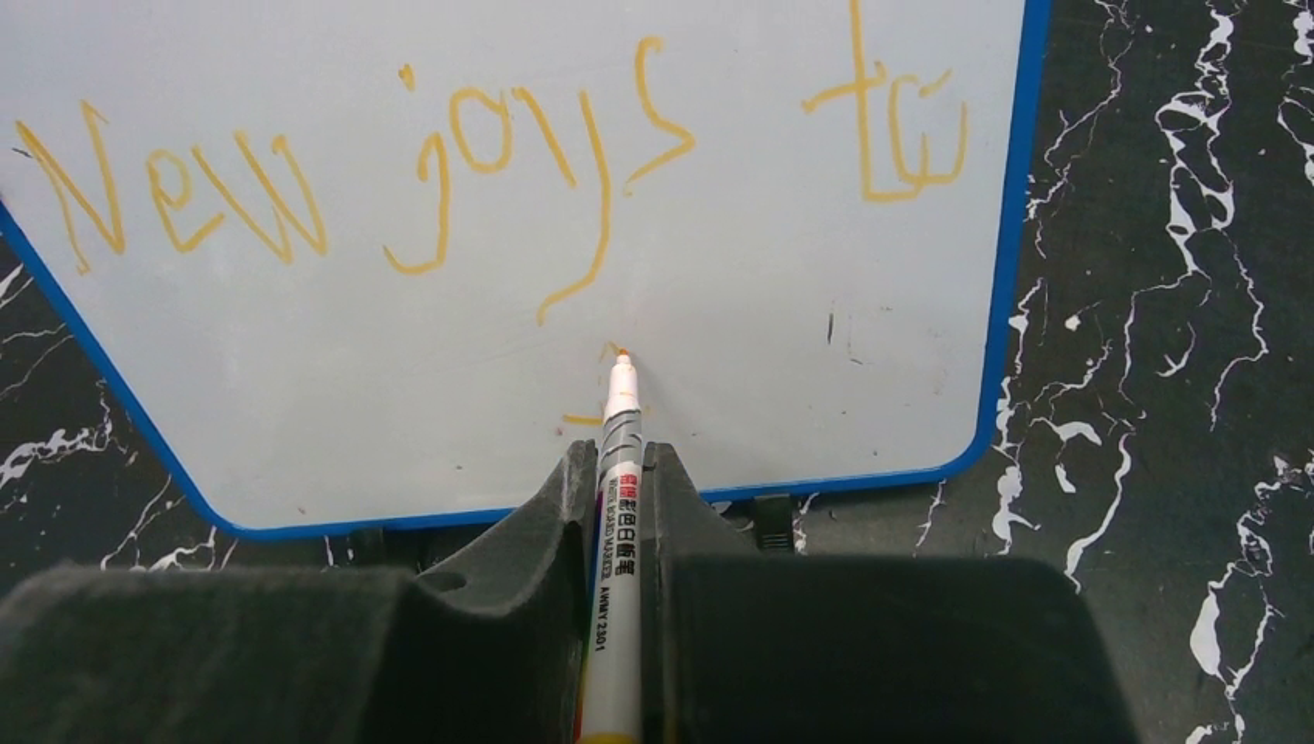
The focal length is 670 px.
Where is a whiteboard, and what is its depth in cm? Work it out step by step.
Pixel: (363, 205)
Opposite edges: (28, 268), (1014, 268)
Size in pixels = 1014 − 28 = 986 px
Real size ≈ 29.7 cm
Depth = focal length × real size / size in pixels = 670 × 29.7 / 986 = 20.2 cm
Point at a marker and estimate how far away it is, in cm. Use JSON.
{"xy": [617, 465], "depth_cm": 13.5}
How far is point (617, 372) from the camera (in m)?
0.193
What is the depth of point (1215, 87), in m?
0.308
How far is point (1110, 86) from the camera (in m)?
0.318
